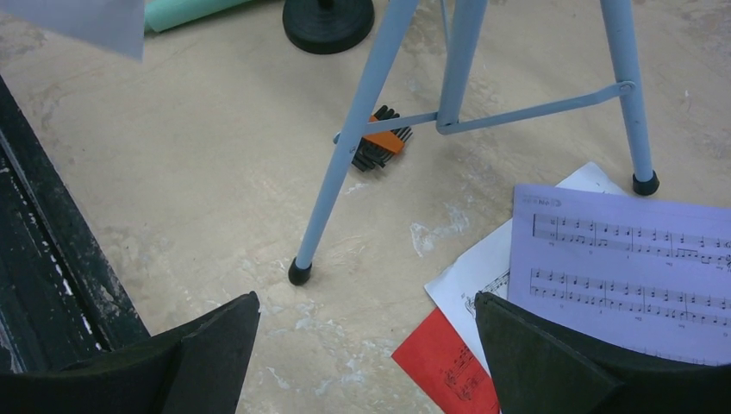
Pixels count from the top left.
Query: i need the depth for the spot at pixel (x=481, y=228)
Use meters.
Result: 0.350 m
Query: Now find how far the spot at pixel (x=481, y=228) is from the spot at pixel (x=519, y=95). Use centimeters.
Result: 15.8 cm
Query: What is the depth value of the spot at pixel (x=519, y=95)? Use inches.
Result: 15.7 in
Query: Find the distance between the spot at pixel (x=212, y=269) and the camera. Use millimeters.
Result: 354 mm
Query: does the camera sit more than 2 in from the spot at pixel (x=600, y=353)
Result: yes
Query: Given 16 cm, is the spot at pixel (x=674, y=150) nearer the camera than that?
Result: no
